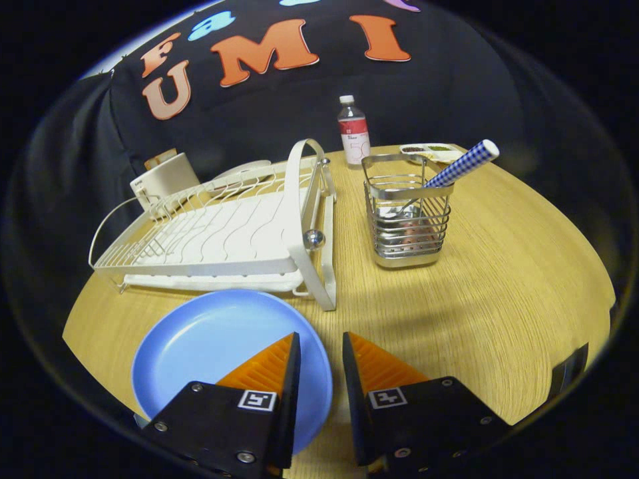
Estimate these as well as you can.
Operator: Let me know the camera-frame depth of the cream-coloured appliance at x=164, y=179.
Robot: 46.2 cm
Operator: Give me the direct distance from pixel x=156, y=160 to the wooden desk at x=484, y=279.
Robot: 76.1 cm
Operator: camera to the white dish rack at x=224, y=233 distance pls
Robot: 32.0 cm
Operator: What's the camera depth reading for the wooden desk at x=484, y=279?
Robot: 15.9 cm
